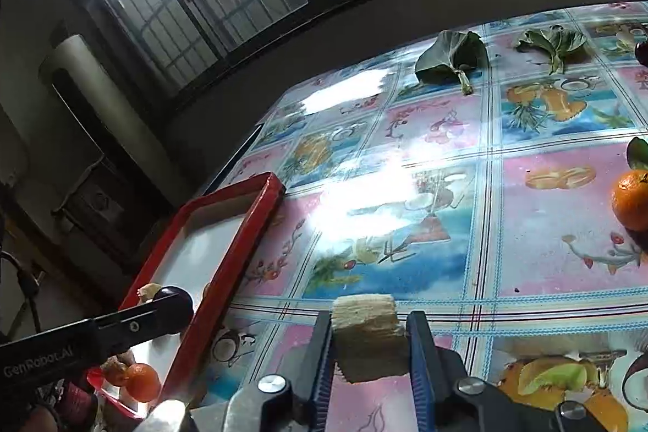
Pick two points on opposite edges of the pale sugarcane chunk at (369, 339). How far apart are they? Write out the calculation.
Physical size ≈ 3.3 cm
Edges: (363, 294), (375, 380)
Apparent size = √((375 - 363)² + (380 - 294)²) = 87 px
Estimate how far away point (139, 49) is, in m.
1.606
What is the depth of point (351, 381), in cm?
11.8
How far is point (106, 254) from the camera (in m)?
1.378
